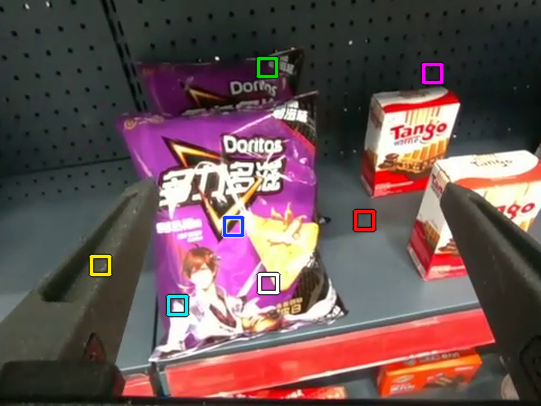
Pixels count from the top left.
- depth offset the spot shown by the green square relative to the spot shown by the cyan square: 9.8 cm
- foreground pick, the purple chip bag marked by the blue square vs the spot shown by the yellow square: the spot shown by the yellow square
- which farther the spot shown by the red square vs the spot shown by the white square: the spot shown by the red square
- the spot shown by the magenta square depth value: 51.9 cm
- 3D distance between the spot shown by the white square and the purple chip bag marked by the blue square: 6.2 cm
